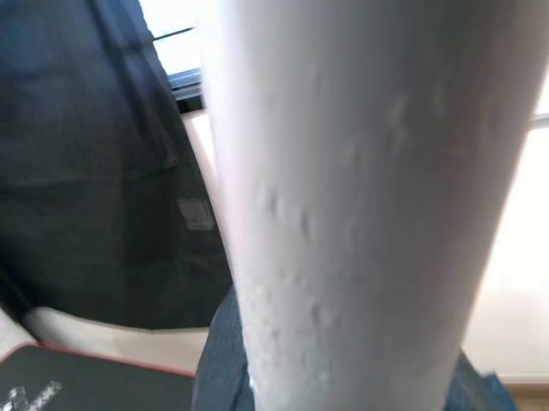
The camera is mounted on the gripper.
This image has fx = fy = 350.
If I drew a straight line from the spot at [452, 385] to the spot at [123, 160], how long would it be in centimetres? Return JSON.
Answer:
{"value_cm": 64.6}
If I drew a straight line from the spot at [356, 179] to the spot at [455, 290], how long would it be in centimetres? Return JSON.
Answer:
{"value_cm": 2.7}
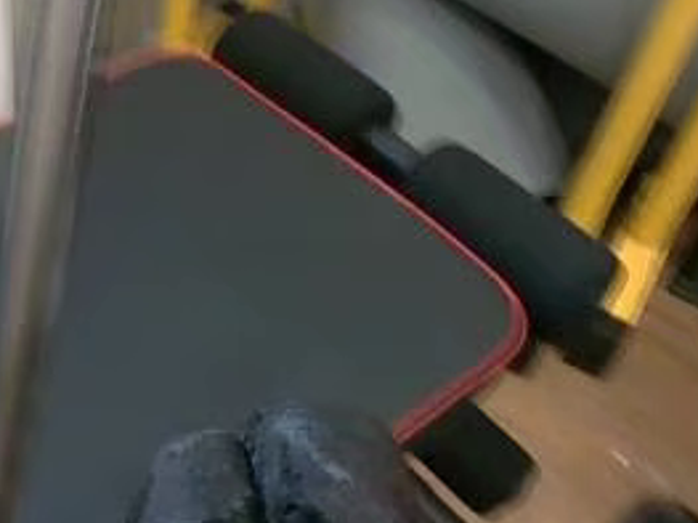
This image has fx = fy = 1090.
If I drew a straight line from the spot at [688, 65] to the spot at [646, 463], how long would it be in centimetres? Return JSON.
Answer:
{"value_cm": 37.5}
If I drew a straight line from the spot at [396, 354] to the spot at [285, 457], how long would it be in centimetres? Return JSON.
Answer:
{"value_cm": 41.7}
